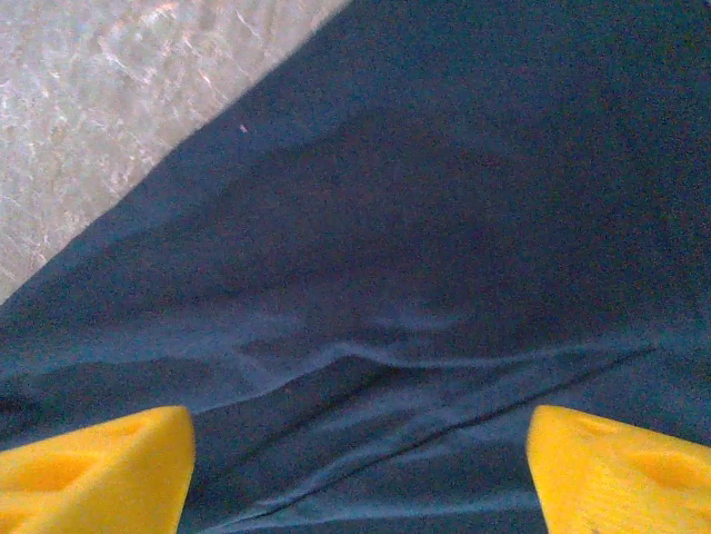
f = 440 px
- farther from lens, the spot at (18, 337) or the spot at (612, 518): the spot at (18, 337)
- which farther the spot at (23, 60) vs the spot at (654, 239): the spot at (23, 60)
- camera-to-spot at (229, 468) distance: 22.2 cm
